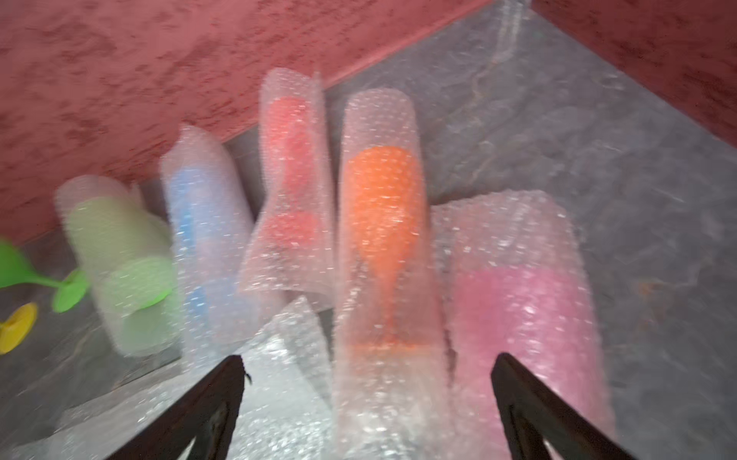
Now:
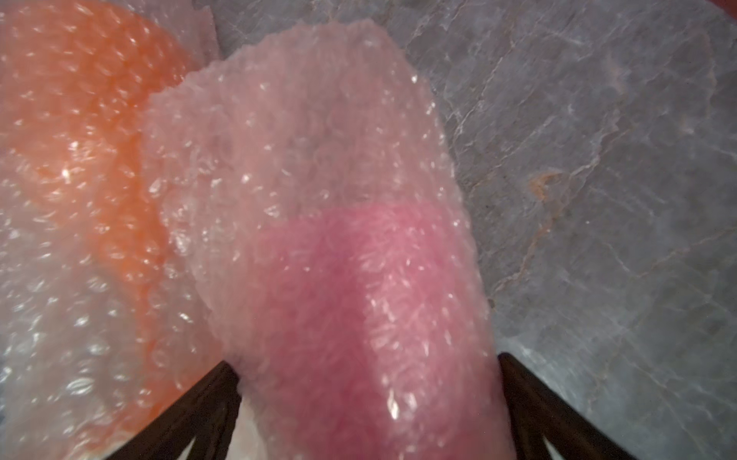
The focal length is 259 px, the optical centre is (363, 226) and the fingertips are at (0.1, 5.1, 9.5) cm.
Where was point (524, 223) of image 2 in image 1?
[631, 311]
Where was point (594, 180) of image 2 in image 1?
[693, 295]
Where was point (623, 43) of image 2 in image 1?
[718, 207]
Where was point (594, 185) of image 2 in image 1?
[692, 298]
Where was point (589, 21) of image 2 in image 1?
[690, 188]
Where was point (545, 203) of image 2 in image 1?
[649, 302]
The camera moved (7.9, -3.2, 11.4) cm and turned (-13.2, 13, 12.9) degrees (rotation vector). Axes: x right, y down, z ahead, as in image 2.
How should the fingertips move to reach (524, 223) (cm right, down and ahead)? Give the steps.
Same point in image 1: (631, 311)
Lens distortion: small, but non-square pixels can throw off triangulation
Estimated depth: about 14.5 cm
Right of the camera = (x - centre x) * depth / focal length = (524 - 363) * 14.5 / 259 = 9.0 cm
Down from the camera = (y - centre y) * depth / focal length = (223 - 226) * 14.5 / 259 = -0.2 cm
Offset = (right, down, depth) - fingertips = (9.0, -0.2, 14.5) - (0.1, 5.1, 9.5) = (8.9, -5.3, 5.0) cm
Would closing now pinch that exact spot? no
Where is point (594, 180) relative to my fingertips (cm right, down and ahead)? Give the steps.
Same point in image 1: (693, 295)
Lens distortion: small, but non-square pixels can throw off triangulation
Estimated depth: about 14.4 cm
Right of the camera: about 12.9 cm
Down from the camera: about -2.4 cm
Offset = (right, down, depth) - fingertips = (12.9, -2.4, 14.4) - (0.1, 5.1, 9.5) = (12.8, -7.5, 4.9) cm
Would closing now pinch that exact spot? no
